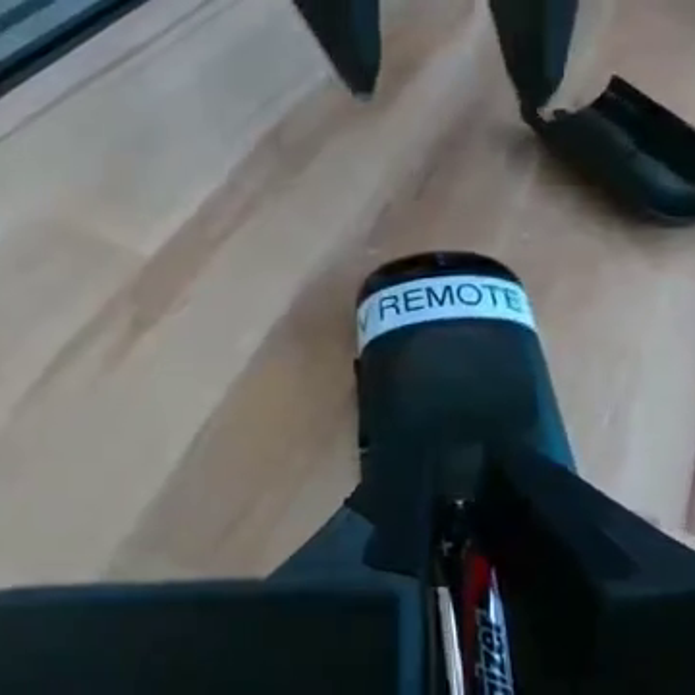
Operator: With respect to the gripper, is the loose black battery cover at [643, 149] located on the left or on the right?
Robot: Right
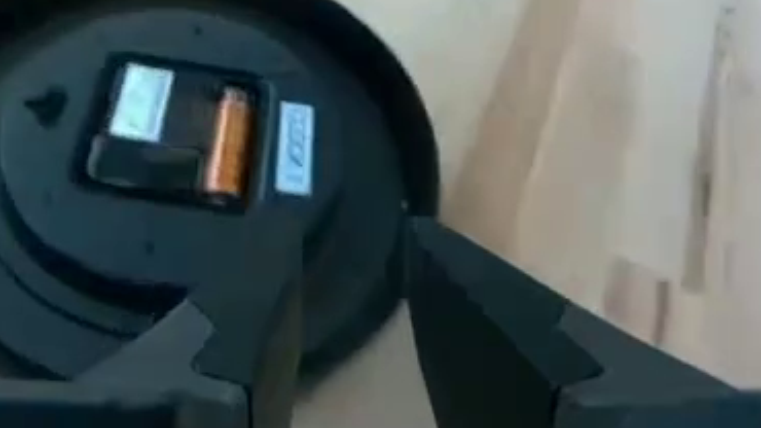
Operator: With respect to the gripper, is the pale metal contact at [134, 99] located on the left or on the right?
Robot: Left
